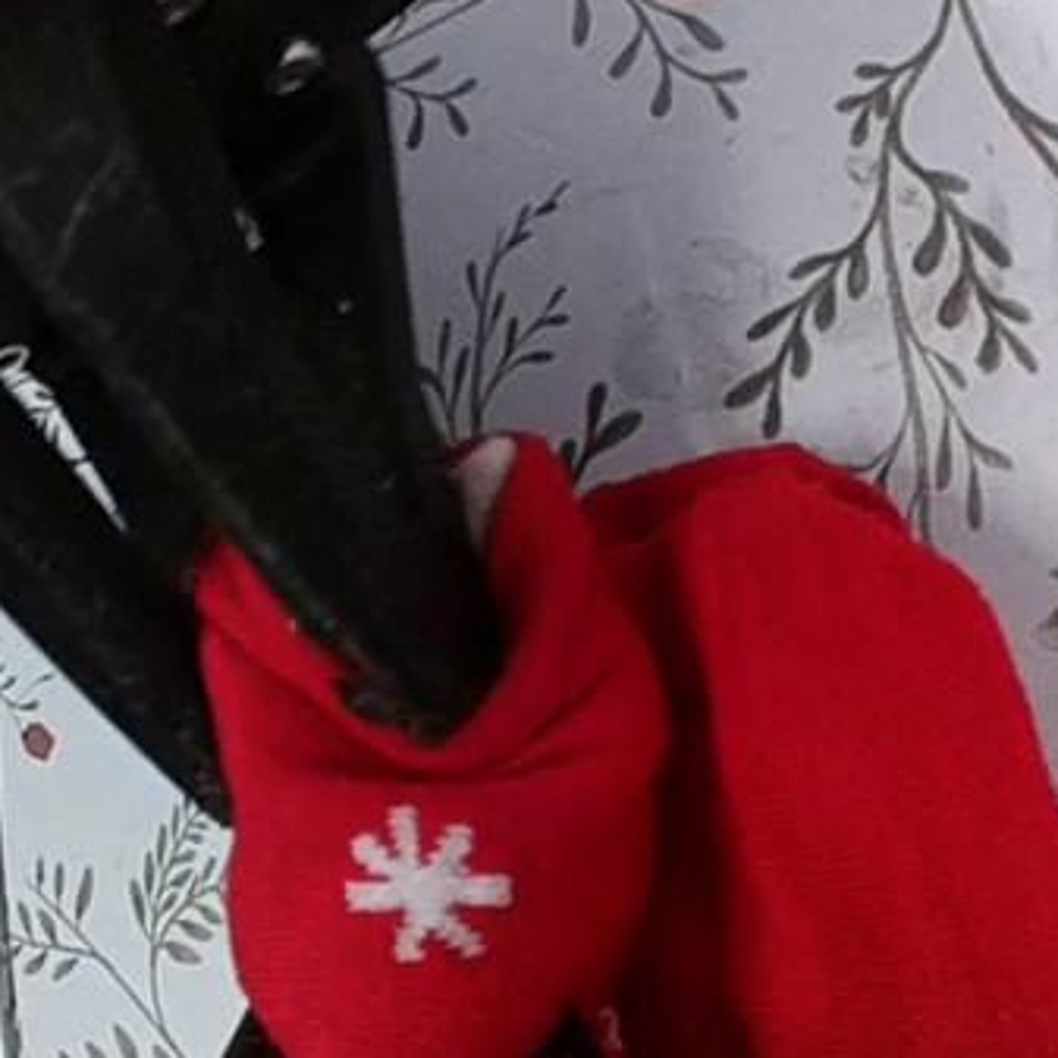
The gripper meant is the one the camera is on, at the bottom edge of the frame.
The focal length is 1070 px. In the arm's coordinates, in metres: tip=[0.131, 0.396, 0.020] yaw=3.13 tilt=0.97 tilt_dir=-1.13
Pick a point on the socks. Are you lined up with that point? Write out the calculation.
Socks: pixel (868, 811)
Spot straight below the gripper: (505, 1015)
Error right in the image ≈ 0.044 m
Error up in the image ≈ 0.018 m
Image right, in the arm's axes = (cos(yaw), sin(yaw)) = (cos(3.13), sin(3.13)) = (-1.000, 0.012)
Image up, in the arm's axes = (-sin(yaw), cos(yaw)) = (-0.012, -1.000)
Move = error right × image right + error up × image up = 0.044 × (-1.000, 0.012) + 0.018 × (-0.012, -1.000) = (-0.044, -0.017) m
New position = tip + move = (0.131, 0.396) + (-0.044, -0.017) = (0.087, 0.379) m
Distance to move = √((-0.044)² + (-0.017)²) = 0.047 m
Lined up (within 0.02 m)? 0.047 ≥ 0.02, so no
